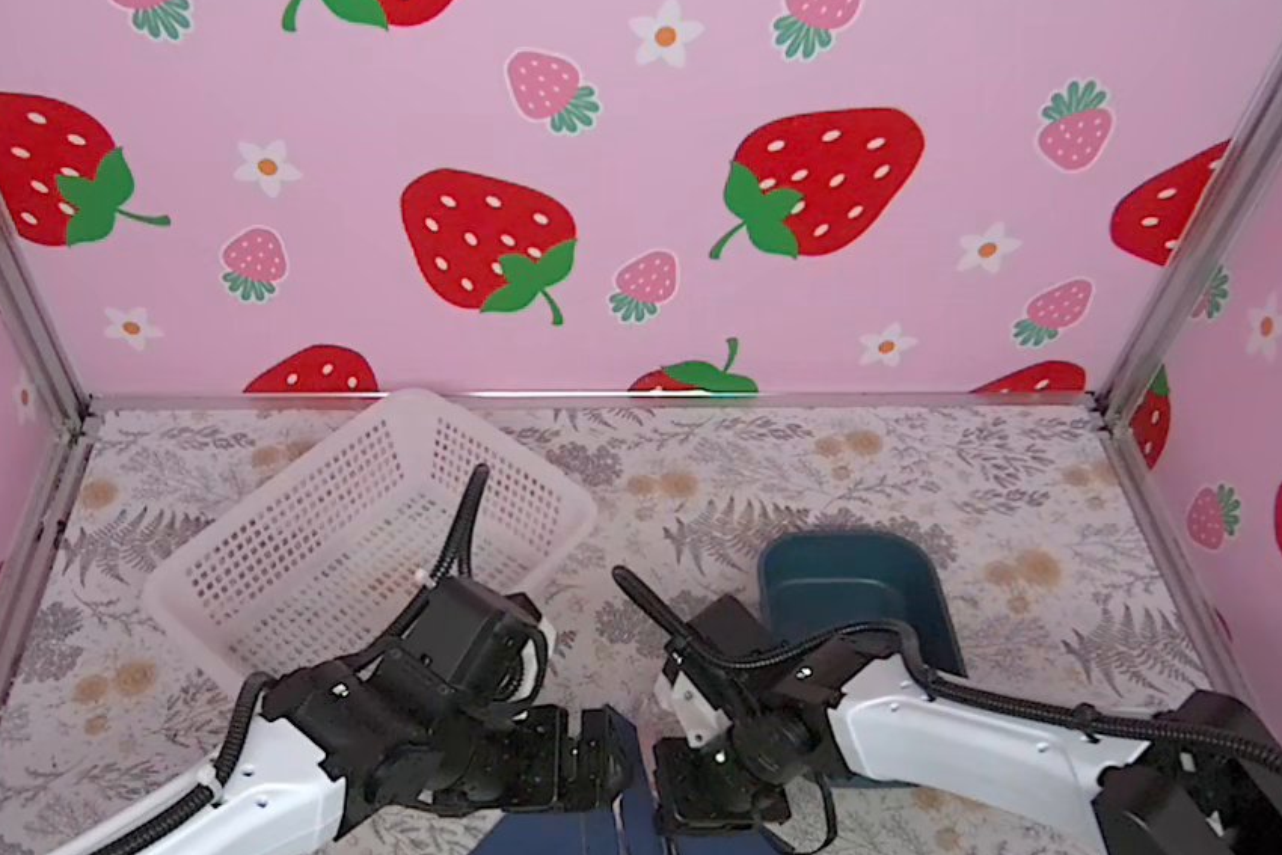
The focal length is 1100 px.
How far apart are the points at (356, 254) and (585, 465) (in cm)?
32.7
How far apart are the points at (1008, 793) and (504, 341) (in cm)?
78.5
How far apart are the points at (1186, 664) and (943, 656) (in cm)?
25.9
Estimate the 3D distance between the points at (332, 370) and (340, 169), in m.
0.263
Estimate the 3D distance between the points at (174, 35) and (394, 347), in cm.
39.7
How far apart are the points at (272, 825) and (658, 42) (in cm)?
75.3
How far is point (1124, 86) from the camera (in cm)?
100.7
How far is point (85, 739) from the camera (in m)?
0.980
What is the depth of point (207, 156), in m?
1.054
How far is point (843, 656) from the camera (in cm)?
68.6
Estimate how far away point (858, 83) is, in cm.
99.1
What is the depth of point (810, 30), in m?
0.959
